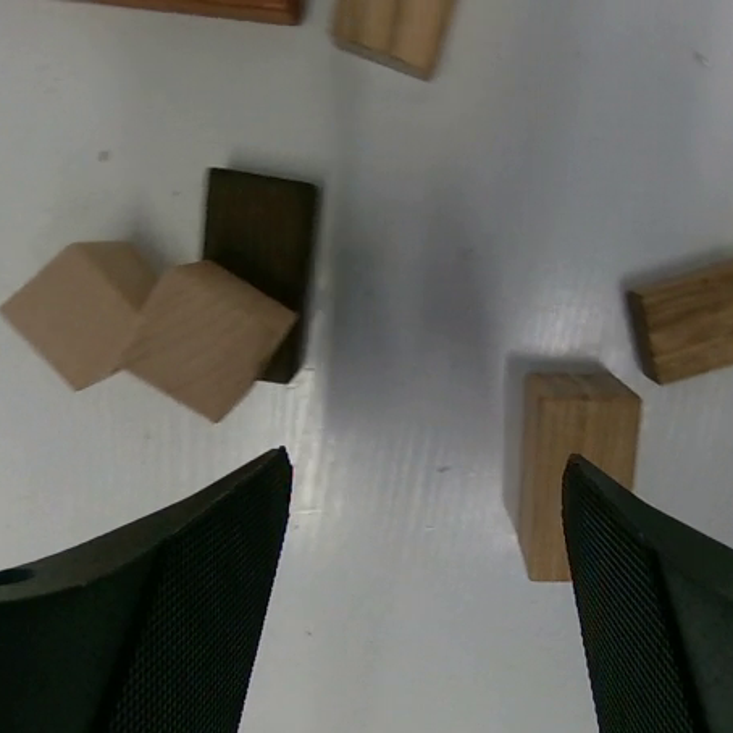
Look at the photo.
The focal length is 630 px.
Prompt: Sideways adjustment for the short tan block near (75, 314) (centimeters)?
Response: 9.5 cm left to line up with the short tan block near (75, 314).

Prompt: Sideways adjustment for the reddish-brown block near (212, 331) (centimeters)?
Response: 5.3 cm left to line up with the reddish-brown block near (212, 331).

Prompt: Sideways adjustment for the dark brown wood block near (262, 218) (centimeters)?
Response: 4.7 cm left to line up with the dark brown wood block near (262, 218).

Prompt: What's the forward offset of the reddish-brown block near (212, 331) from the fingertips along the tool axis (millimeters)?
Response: 28 mm forward.

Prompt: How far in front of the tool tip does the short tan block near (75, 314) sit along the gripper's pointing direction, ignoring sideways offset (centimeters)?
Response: 4.0 cm.

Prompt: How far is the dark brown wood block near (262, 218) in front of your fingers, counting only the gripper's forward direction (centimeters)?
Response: 6.8 cm in the pointing direction.

